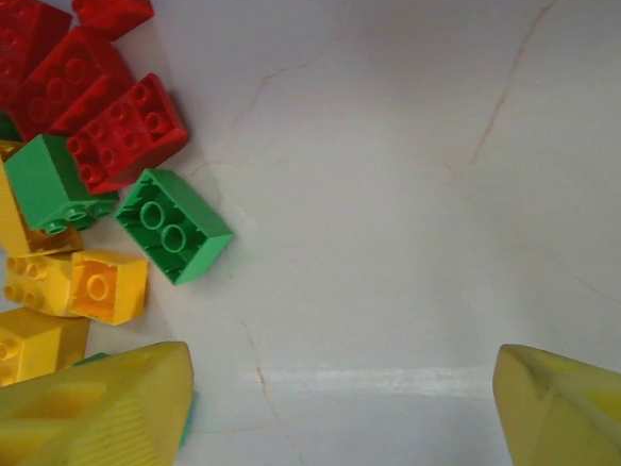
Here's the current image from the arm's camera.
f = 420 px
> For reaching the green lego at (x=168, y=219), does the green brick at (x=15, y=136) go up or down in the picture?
Down
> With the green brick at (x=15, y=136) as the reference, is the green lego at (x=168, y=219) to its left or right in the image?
Right
